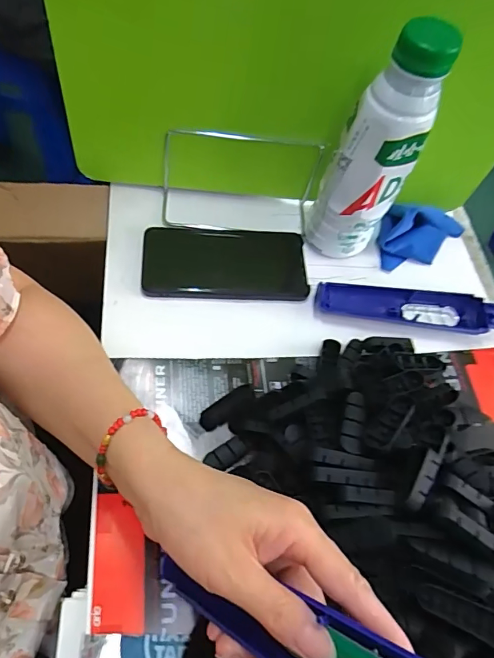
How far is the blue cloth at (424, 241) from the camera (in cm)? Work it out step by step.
Endpoints: (377, 237), (460, 236)
True size ≈ 8.4 cm
Size in pixels = sqrt((460 - 377)^2 + (237 - 236)^2) = 83 px
Focal length ≈ 450 px
Distance = focal length * true size / size in pixels = 450 * 8.4 / 83 = 45.5 cm
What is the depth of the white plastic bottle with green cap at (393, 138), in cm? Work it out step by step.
Endpoints: (441, 20), (328, 257)
True size ≈ 21.7 cm
Size in pixels = sqrt((441 - 328)^2 + (257 - 20)^2) = 263 px
Distance = focal length * true size / size in pixels = 450 * 21.7 / 263 = 37.1 cm
